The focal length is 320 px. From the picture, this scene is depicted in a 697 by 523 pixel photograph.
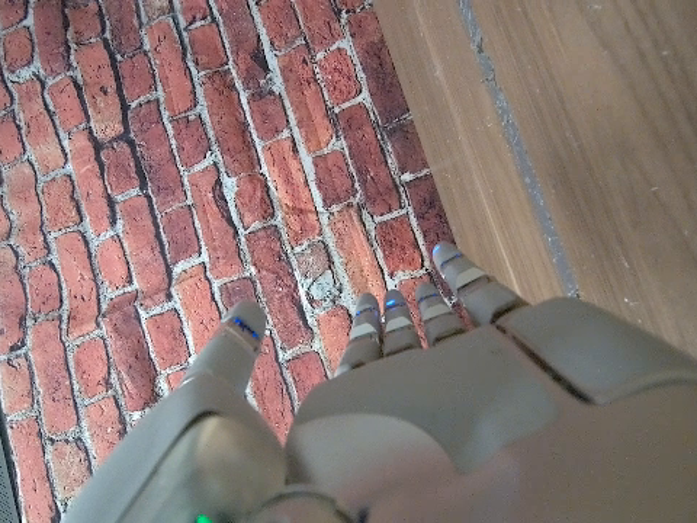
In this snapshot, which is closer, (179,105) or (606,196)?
(606,196)

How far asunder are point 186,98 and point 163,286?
0.31m

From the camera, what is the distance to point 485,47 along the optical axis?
25.6 cm

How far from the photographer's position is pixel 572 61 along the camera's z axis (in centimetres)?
17.4

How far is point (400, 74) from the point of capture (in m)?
0.52

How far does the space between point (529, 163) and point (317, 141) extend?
382 millimetres

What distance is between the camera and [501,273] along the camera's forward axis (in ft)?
1.17

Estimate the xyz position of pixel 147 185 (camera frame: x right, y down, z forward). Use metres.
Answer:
(-0.353, -0.122, 0.571)

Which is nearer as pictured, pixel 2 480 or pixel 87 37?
pixel 87 37

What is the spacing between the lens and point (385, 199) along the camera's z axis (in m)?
0.53

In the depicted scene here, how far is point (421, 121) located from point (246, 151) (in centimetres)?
29.7

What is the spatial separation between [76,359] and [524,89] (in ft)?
2.33

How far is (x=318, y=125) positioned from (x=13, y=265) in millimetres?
598

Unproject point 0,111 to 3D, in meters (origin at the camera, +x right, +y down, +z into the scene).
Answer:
(-0.657, -0.260, 0.619)

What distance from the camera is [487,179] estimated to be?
0.32 meters

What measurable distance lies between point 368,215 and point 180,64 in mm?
429

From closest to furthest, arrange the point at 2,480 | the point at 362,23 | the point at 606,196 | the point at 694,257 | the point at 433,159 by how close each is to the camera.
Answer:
the point at 694,257, the point at 606,196, the point at 433,159, the point at 362,23, the point at 2,480

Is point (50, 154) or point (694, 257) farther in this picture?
point (50, 154)

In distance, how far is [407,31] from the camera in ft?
1.39

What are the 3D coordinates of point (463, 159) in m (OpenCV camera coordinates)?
(0.130, -0.105, 0.364)

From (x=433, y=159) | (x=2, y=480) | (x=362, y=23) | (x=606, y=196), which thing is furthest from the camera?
(x=2, y=480)

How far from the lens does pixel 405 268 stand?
51.4 centimetres

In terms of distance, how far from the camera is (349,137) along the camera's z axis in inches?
21.53
